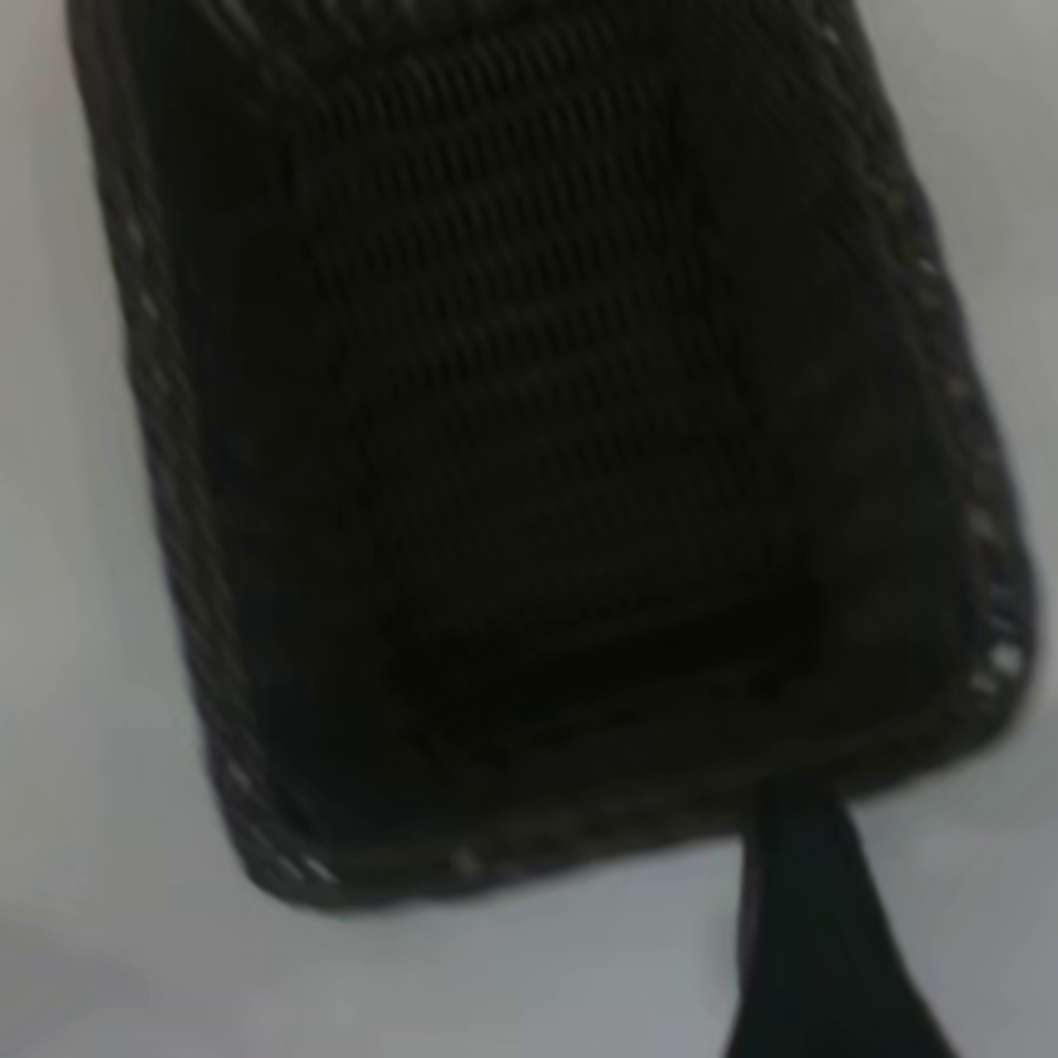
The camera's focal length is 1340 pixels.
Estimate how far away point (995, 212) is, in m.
0.41
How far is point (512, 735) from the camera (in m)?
0.40
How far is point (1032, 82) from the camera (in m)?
0.42
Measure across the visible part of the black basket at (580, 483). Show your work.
Actual span ≈ 19.3 cm
Edge pixels: (153, 469), (957, 308)
Apparent span = √((957 − 153)² + (469 − 308)²) = 820 px
